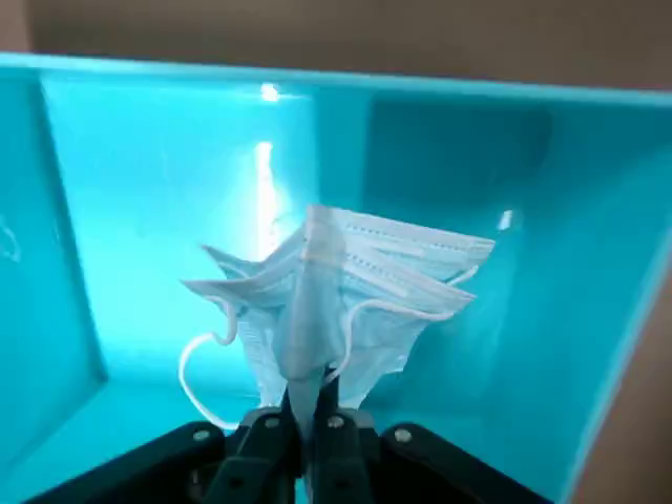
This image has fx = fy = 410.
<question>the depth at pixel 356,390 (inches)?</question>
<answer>6.8in</answer>
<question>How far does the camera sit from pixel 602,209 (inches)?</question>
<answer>7.2in</answer>
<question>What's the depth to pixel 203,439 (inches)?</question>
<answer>4.0in</answer>
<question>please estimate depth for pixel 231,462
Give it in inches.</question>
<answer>3.3in</answer>
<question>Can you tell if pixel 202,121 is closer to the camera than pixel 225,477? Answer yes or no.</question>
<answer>No</answer>
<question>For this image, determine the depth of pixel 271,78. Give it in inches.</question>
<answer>5.9in</answer>
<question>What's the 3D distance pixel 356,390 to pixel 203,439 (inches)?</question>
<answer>3.3in</answer>
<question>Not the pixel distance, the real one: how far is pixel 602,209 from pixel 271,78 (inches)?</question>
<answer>6.1in</answer>
